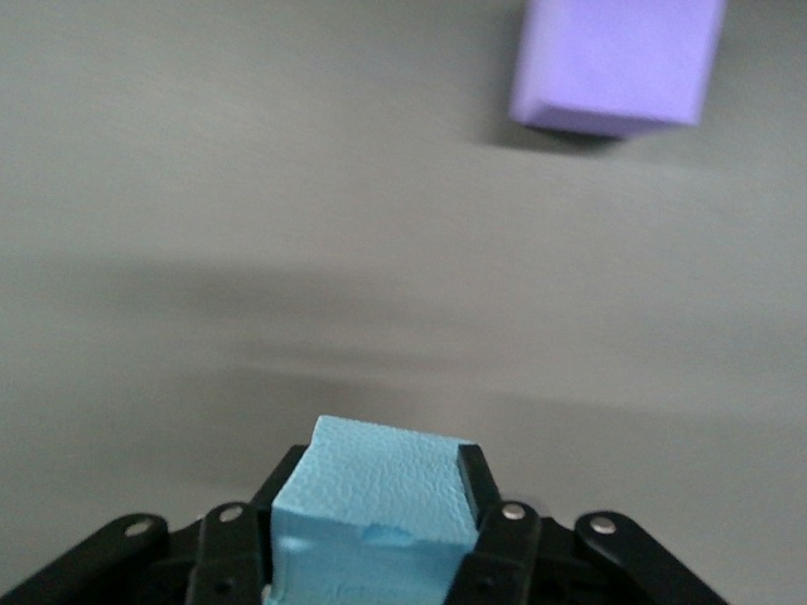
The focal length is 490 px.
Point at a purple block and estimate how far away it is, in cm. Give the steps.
Position in the image: (612, 68)
Edges: (517, 68), (710, 68)
Size in the image = 710 - 517 = 193 px
Real size ≈ 8.6 cm
Distance = focal length · real size / size in the image = 490 · 8.6 / 193 = 21.8 cm
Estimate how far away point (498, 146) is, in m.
0.256
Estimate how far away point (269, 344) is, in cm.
28.1
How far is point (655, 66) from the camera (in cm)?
19.8
